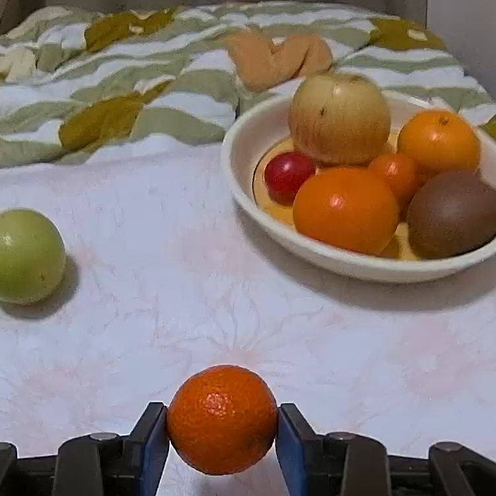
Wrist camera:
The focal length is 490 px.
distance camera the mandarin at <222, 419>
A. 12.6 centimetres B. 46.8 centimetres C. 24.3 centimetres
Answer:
A
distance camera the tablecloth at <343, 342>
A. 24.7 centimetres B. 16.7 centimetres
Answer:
A
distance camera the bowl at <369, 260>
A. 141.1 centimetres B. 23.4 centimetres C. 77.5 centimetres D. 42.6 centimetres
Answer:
B
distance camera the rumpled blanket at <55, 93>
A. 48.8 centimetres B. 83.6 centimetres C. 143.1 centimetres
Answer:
B
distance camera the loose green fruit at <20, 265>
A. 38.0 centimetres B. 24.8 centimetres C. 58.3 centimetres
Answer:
B
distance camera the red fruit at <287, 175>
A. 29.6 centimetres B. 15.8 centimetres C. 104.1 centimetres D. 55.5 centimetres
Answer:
A
